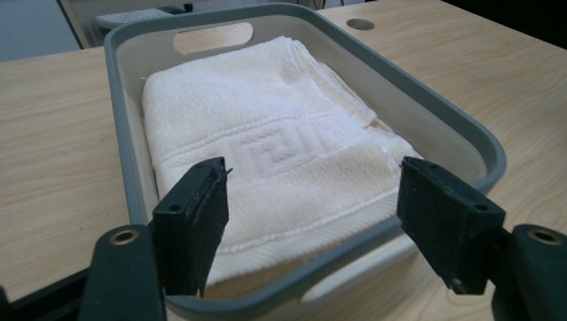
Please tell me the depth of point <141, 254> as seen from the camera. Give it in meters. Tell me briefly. Looking through the camera, point <141, 254> is about 0.060 meters away.
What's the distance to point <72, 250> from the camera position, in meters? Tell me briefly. The camera sees point <72, 250> at a depth of 0.203 meters.
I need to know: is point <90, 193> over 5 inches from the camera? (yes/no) yes
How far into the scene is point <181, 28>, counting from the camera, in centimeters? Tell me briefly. From the viewpoint of this photo, point <181, 28> is 27.8 centimeters away.
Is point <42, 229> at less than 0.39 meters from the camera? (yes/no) yes
